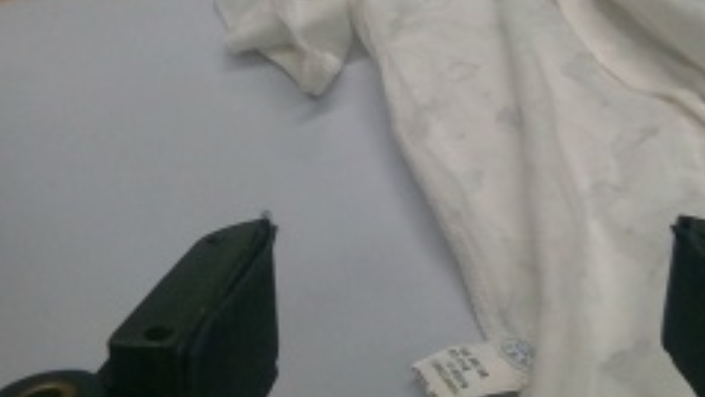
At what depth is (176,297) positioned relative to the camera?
78 mm

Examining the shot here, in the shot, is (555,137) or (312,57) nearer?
(555,137)

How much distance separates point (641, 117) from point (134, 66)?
0.727 ft

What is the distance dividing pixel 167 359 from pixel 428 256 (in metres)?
0.147

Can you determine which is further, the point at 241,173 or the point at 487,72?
the point at 487,72

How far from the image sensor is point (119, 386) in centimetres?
6.9

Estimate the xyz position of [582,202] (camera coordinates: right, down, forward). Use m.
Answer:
(0.078, 0.002, 0.213)

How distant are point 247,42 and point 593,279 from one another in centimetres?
19.0

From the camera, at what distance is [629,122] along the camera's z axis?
0.241 metres

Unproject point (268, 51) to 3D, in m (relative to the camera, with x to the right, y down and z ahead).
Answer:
(-0.038, -0.067, 0.301)

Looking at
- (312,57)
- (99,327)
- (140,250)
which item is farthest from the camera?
(312,57)

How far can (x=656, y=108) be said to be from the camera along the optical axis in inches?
9.62

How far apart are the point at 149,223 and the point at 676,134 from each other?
195mm

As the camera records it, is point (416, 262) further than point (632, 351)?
Yes

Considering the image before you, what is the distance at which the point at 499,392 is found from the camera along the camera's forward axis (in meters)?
0.170

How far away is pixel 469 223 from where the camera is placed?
21.5cm

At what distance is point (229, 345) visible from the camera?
79 millimetres

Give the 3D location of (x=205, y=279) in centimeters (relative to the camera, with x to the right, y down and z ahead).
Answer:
(-1.8, 1.0, 8.2)

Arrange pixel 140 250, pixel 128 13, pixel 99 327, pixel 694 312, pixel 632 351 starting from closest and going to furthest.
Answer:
pixel 694 312 < pixel 632 351 < pixel 99 327 < pixel 140 250 < pixel 128 13

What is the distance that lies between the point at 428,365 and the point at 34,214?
15.4 cm

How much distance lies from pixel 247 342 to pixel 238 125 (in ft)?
0.622

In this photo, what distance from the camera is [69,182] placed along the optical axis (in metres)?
0.251

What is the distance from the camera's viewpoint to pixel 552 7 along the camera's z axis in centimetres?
31.0
